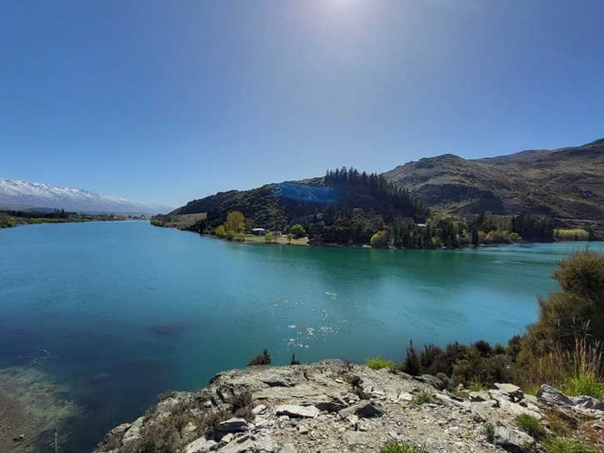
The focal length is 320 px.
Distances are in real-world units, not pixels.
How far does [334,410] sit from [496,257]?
7896 cm

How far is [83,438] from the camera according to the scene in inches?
451

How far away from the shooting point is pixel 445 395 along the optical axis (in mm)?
6691

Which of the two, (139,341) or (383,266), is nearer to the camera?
(139,341)

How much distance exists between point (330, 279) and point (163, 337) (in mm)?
26175

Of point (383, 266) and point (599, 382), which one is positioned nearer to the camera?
point (599, 382)

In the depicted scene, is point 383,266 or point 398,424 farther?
point 383,266

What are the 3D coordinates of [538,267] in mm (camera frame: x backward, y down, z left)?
(-57767, 7452, -42894)

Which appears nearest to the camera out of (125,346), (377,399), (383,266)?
(377,399)

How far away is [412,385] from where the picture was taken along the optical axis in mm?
9946

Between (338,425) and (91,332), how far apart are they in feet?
74.7

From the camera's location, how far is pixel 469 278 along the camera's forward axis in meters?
47.2

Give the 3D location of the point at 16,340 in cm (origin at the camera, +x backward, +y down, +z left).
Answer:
(-1999, 731, 1823)

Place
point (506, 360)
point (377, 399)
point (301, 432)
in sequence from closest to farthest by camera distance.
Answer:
point (301, 432)
point (377, 399)
point (506, 360)

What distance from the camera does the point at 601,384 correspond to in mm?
5788

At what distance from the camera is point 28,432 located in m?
11.6

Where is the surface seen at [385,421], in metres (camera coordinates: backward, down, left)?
(-5.61, 3.46, -1.48)

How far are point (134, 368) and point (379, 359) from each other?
1312 cm

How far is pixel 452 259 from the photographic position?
2654 inches

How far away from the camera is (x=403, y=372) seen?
43.3 feet

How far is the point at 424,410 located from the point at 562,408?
2133mm

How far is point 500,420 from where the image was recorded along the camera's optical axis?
514 cm

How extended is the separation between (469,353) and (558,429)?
40.5 feet
